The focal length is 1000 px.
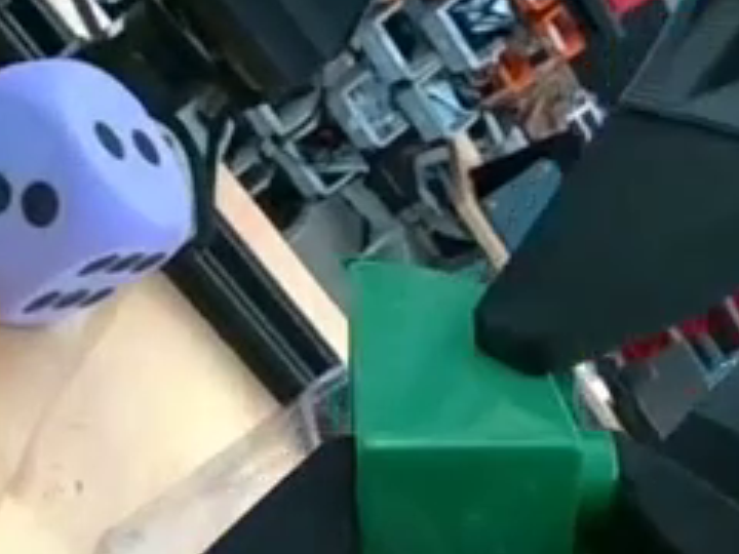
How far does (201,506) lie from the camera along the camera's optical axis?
13.85 inches

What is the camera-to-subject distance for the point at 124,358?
0.46m

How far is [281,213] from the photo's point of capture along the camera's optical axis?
2267mm

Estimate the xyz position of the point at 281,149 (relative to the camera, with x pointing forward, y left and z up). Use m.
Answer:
(2.179, 0.192, 0.279)

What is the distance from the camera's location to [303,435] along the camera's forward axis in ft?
1.13

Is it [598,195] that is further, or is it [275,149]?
[275,149]

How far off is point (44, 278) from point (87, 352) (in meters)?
0.08

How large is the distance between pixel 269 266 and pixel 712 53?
1.811ft

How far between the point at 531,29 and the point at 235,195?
1.58 metres

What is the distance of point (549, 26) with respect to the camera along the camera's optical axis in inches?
83.86

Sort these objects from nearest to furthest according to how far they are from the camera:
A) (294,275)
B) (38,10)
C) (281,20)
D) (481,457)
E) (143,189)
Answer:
(481,457) < (143,189) < (281,20) < (38,10) < (294,275)

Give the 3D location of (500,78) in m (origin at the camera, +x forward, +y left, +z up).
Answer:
(2.187, -0.287, 0.435)

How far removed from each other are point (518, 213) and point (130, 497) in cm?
191.5

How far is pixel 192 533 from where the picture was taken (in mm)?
351

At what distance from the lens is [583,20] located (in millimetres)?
2156

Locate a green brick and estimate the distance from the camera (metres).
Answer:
(463, 546), 0.089 metres

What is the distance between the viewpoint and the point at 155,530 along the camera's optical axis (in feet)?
1.18

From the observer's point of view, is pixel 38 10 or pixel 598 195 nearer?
pixel 598 195
